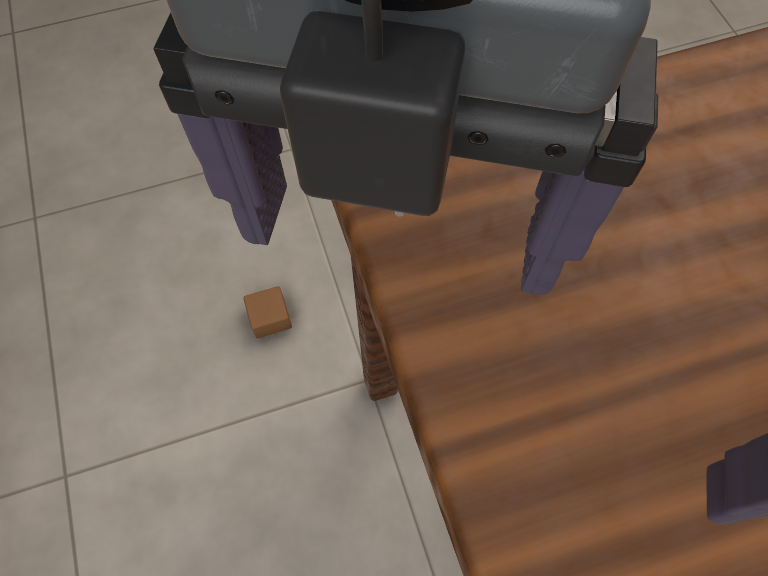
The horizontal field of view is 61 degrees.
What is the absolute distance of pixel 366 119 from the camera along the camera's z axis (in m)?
0.118

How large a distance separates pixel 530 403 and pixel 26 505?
1.122 m

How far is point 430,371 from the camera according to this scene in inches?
21.38

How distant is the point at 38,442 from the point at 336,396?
23.56 inches

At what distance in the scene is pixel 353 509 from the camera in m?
1.240

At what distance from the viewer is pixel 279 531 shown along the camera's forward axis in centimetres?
122.3

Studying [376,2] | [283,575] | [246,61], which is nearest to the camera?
[376,2]

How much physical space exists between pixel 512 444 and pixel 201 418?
0.938m

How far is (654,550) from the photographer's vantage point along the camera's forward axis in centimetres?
48.3

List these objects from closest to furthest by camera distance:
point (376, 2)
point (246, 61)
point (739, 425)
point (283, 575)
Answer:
point (376, 2) < point (246, 61) < point (739, 425) < point (283, 575)

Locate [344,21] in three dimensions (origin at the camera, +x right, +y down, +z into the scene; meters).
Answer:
(-0.007, -0.050, 0.123)

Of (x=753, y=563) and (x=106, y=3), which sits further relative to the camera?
(x=106, y=3)

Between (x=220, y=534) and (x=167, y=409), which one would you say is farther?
(x=167, y=409)

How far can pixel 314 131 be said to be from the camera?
0.408 ft

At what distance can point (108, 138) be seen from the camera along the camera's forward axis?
5.314 ft

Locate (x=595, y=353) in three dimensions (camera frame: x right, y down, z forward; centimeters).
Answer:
(17.8, 5.5, 54.9)

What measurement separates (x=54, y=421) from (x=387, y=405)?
26.52 inches

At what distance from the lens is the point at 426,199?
0.451 ft

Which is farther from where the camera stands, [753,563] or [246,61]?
[753,563]

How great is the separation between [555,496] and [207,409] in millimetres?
963

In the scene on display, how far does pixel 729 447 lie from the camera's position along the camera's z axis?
515 millimetres

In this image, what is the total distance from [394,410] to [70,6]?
1.456m

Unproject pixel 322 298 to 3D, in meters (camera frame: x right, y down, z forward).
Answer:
(-0.135, 0.023, 1.429)
